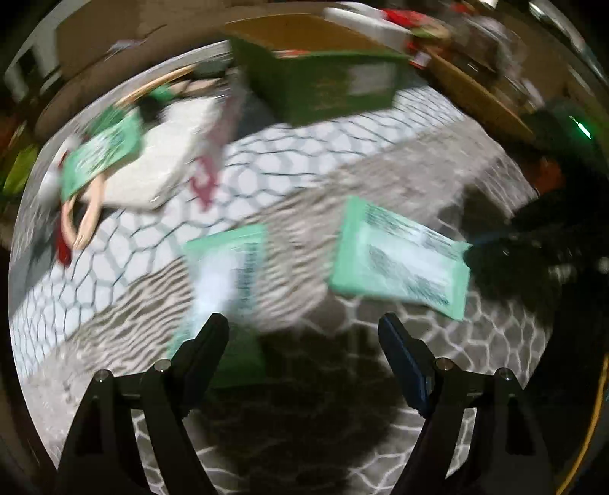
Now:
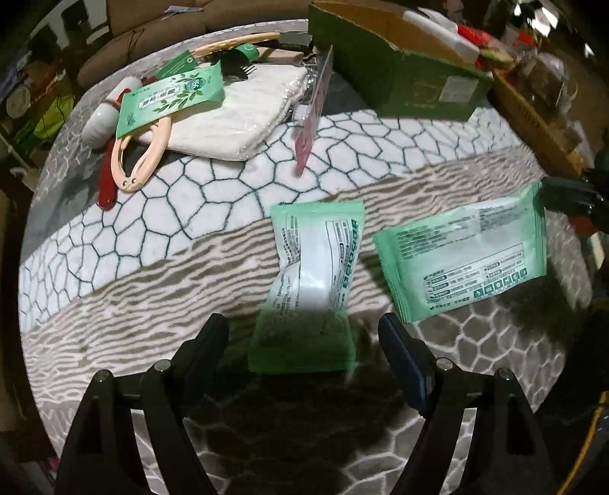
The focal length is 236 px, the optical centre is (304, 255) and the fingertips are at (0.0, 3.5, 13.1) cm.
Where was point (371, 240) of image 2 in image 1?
[277, 260]
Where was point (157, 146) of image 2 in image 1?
[94, 204]
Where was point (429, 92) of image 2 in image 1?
[335, 89]
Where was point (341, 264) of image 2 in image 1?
[236, 288]
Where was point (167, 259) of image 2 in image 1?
[112, 305]
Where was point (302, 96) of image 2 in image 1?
[207, 130]
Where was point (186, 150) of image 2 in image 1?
[115, 204]
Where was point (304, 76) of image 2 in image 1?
[211, 107]
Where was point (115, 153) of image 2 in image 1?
[64, 215]
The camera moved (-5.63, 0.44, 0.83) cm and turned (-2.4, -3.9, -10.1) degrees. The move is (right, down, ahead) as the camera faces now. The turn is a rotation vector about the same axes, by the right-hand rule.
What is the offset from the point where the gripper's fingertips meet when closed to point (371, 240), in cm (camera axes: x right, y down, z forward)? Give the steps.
Match in image 1: (277, 260)
Lens distortion: small
Corrected for the turn = (277, 260) rotated by (2.4, 3.9, 10.1) degrees = (293, 247)
Parallax in x = 293 - 371 = -78 px
Pixels from centre = 293 - 304 = -11 px
Depth = (focal length * move right - pixels from centre * move ahead) / parallax = (236 * (-5.63) - (-11) * 0.83) / (-78) = (-1328.68 - (-9.13)) / (-78) = -1319.55 / (-78) = 16.9 cm
Right of the camera ~ 5.0 cm
Down from the camera ~ -1.1 cm
Offset = (right, down, depth) - fingertips = (5.0, -1.1, 16.9) - (0.0, 3.5, 13.1) = (5.0, -4.6, 3.8) cm
Between the fingers? no
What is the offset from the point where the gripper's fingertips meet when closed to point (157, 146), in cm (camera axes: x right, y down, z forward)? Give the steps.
Match in image 1: (94, 204)
Lens distortion: too large to triangulate
Depth ~ 16.8 cm
Right of the camera ~ -13.4 cm
Down from the camera ~ -9.9 cm
Offset = (right, down, depth) - fingertips = (-13.4, -9.9, 16.8) - (0.0, 3.5, 13.1) = (-13.4, -13.4, 3.7) cm
Between the fingers? no
